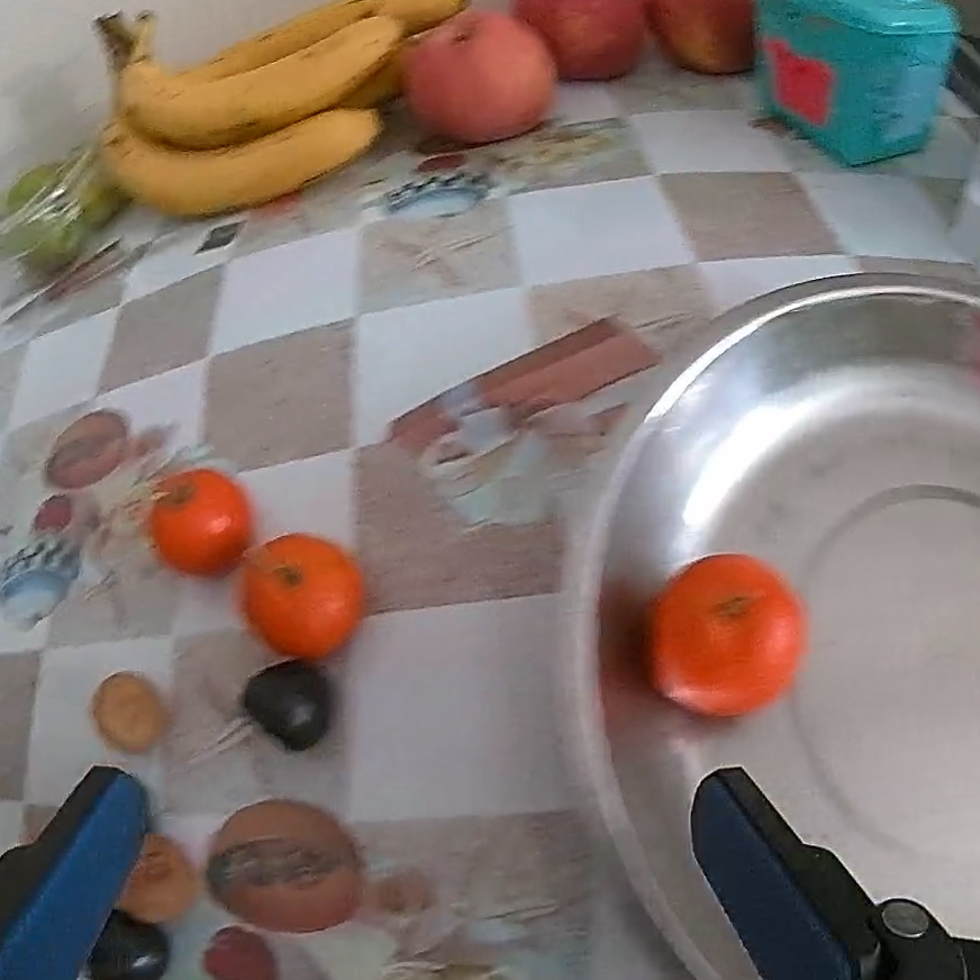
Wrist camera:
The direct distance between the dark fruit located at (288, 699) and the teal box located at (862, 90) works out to 33 centimetres.
